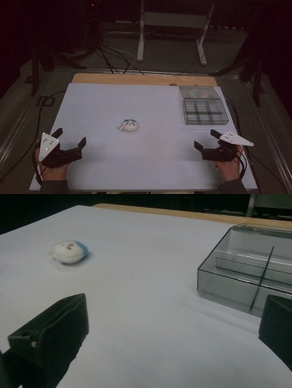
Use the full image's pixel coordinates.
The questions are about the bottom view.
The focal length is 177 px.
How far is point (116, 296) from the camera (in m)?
0.24
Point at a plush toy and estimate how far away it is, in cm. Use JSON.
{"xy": [68, 250], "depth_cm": 30.1}
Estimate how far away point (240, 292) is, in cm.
17.8
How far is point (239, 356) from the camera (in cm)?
16.1
